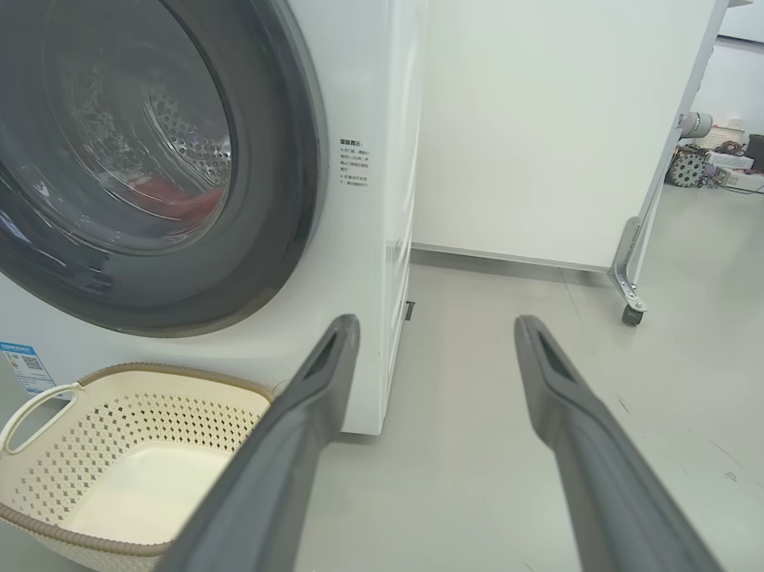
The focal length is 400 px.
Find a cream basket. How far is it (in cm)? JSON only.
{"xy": [99, 485], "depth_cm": 50.3}
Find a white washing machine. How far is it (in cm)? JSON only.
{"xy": [160, 144], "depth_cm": 47.5}
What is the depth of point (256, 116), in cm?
34.4
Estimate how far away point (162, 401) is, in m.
0.537
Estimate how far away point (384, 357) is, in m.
0.532
